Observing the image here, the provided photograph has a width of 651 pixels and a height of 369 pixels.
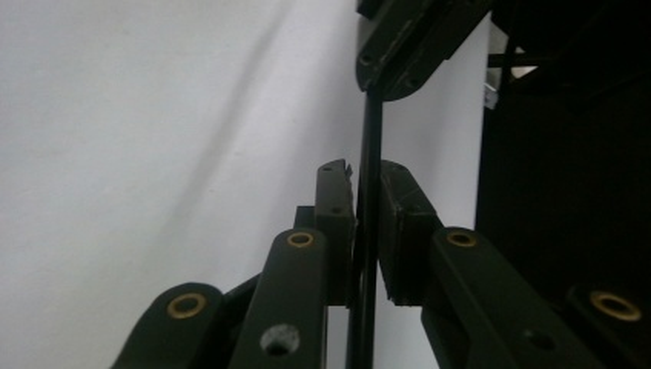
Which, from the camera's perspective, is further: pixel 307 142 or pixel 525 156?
pixel 525 156

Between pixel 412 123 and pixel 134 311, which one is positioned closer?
pixel 134 311

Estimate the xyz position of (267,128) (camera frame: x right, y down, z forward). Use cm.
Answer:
(-2.7, -2.7, 15.9)

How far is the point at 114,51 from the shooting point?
0.137m

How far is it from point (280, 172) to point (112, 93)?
7.5cm

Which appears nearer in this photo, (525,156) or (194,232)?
(194,232)

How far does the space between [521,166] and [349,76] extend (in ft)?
0.465

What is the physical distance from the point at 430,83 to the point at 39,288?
22.2cm

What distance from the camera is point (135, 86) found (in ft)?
0.449

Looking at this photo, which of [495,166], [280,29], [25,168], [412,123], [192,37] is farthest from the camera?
[495,166]

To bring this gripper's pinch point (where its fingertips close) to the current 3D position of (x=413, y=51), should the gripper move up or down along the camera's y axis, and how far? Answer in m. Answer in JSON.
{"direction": "up", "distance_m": 0.040}

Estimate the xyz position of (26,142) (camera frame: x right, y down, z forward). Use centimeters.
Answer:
(-10.4, -1.5, 11.5)

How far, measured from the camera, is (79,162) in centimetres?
12.0

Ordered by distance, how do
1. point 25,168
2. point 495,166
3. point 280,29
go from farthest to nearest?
point 495,166 → point 280,29 → point 25,168

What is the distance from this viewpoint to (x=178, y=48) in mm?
150

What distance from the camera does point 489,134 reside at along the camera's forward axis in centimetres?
23.7

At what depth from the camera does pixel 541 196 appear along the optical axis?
0.759 feet

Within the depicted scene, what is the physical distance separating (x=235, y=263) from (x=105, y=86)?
87 mm

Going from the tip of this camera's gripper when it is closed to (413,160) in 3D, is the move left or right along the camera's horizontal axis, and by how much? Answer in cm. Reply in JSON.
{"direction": "right", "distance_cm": 4.2}

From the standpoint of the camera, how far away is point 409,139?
19.9 cm

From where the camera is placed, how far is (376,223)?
0.088 meters

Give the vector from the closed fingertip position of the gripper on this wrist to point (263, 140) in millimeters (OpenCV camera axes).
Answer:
(-39, -23, 44)

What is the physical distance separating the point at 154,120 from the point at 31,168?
0.043 m

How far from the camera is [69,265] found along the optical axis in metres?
0.111

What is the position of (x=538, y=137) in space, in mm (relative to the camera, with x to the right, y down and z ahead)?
(164, -36, 256)

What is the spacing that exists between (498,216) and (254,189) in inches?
6.14

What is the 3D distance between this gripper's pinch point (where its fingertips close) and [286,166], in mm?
55
